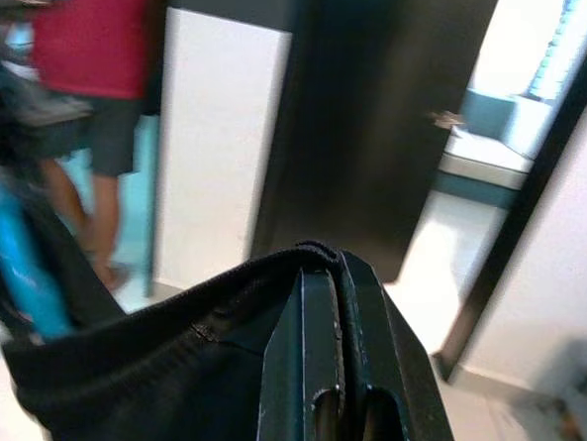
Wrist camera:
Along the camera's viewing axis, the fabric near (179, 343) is 0.118 meters out.
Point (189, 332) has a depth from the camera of 0.117 meters.
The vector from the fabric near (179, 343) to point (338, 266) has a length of 0.056 meters.
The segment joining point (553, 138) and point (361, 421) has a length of 1.225 meters.
